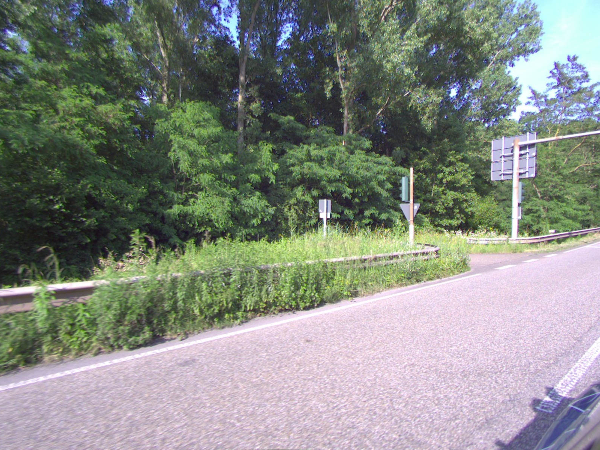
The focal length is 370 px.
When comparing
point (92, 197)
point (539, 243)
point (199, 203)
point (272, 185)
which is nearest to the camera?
point (92, 197)

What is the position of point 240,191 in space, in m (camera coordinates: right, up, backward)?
(-3.62, 1.98, -22.29)

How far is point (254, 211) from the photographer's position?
20692 mm

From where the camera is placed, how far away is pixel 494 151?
857 inches

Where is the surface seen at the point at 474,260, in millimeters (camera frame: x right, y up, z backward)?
(6646, -1312, -14619)

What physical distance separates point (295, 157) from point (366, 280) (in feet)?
52.8

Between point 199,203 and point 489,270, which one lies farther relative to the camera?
point 199,203

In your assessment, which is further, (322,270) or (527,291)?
(527,291)

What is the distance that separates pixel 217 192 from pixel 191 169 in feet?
6.22

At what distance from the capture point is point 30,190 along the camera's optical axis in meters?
13.8

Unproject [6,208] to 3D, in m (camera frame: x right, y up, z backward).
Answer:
(-9.48, 0.50, -11.57)

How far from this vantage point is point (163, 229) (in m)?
18.3

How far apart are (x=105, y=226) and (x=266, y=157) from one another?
14.9 m

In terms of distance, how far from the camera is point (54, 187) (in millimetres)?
12073

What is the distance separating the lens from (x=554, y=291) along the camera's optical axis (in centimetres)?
831

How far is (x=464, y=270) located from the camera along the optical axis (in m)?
11.7

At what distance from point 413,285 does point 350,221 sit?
20259 millimetres

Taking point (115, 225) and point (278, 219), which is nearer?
point (115, 225)

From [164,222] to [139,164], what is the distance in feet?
11.2

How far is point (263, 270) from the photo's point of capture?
646cm

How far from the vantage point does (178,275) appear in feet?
16.9

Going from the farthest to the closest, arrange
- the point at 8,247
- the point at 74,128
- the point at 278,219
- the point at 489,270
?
the point at 278,219 > the point at 74,128 > the point at 8,247 > the point at 489,270

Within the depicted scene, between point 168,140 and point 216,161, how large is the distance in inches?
114
